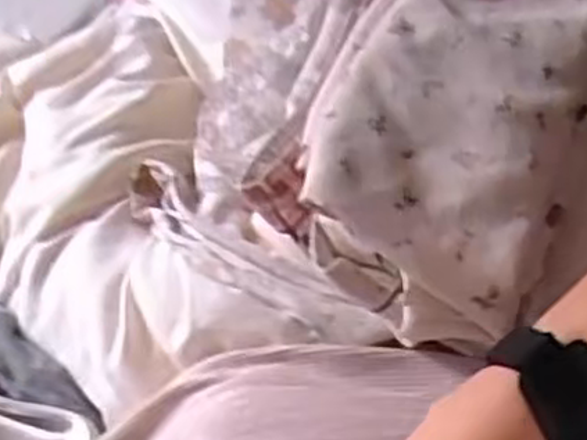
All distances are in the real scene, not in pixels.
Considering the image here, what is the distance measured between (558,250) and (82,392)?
1.002ft

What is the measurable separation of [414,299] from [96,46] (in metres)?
0.41

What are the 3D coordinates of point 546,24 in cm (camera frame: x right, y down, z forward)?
(16.2, -12.6, 60.0)

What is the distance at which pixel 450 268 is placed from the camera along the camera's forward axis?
511 millimetres

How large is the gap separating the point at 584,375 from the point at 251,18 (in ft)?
1.34

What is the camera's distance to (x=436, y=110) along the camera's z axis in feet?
1.83

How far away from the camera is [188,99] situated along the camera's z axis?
28.78 inches

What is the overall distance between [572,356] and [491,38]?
256mm

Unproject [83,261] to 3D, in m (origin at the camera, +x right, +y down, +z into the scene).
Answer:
(-0.122, 0.026, 0.622)

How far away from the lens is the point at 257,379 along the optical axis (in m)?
0.54

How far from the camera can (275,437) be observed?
0.50m

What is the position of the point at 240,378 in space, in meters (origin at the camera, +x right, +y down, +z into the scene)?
(-0.026, 0.088, 0.546)

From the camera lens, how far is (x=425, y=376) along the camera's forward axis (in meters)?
0.53

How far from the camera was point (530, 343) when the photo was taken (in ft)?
1.31

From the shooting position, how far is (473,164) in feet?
1.78

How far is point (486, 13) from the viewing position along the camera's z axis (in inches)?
24.05
